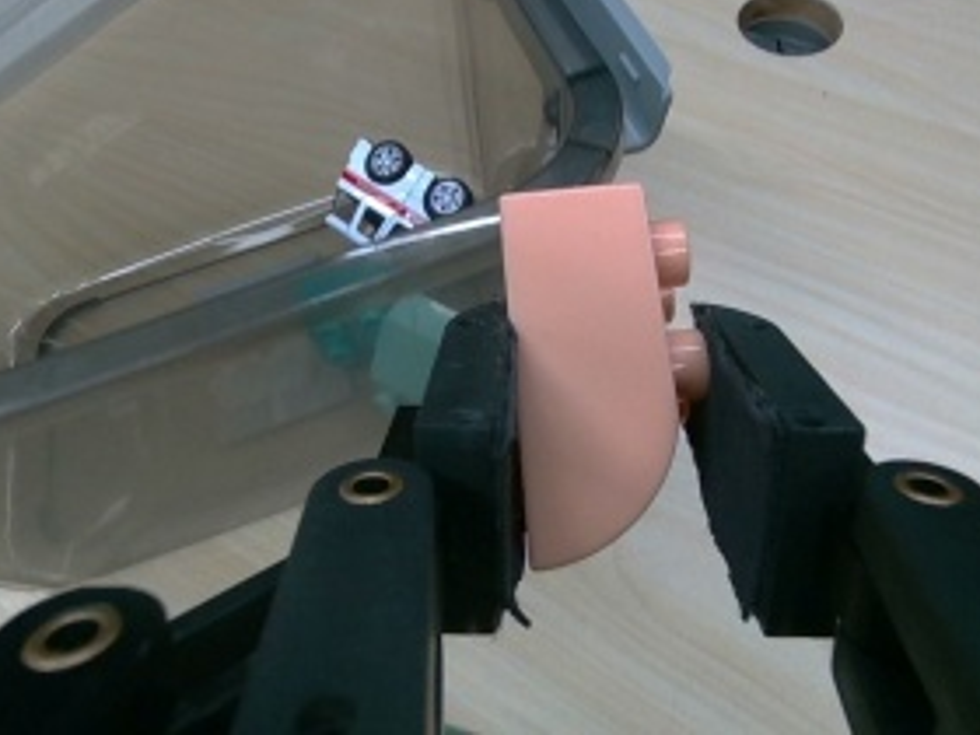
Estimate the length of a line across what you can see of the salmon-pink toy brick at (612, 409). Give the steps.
Actual size ≈ 4.3 cm
Endpoints: (593, 190), (623, 531)
Apparent size = √((623 - 593)² + (531 - 190)²) = 342 px
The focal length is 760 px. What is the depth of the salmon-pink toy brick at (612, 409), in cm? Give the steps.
Distance from the camera = focal length × actual size / apparent size = 760 × 4.3 / 342 = 9.6 cm
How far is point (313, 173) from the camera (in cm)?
32.1
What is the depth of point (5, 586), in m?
0.226
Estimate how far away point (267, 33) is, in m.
0.265
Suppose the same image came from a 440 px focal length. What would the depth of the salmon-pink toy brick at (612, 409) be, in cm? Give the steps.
Distance from the camera = focal length × actual size / apparent size = 440 × 4.3 / 342 = 5.5 cm
